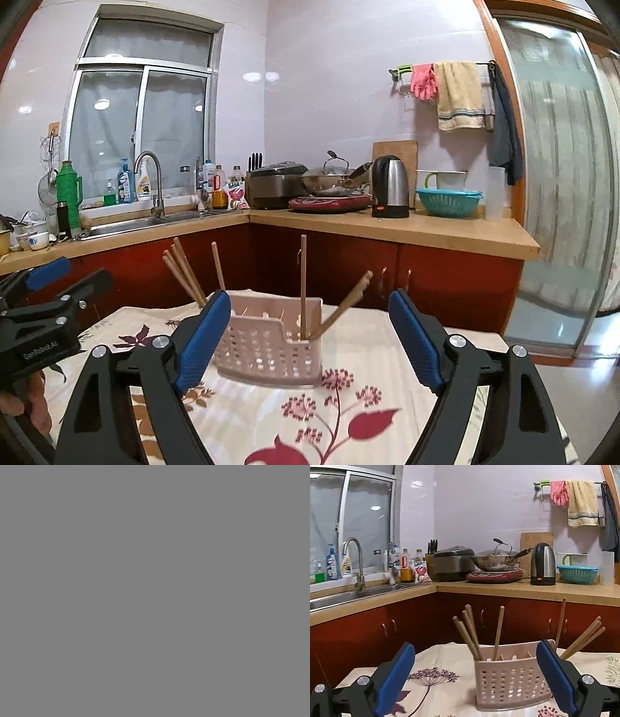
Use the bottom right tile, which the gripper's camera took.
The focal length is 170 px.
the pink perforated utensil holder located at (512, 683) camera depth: 310 millimeters.
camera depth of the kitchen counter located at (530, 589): 770 millimeters.
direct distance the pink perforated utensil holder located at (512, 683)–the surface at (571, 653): 137 millimeters.
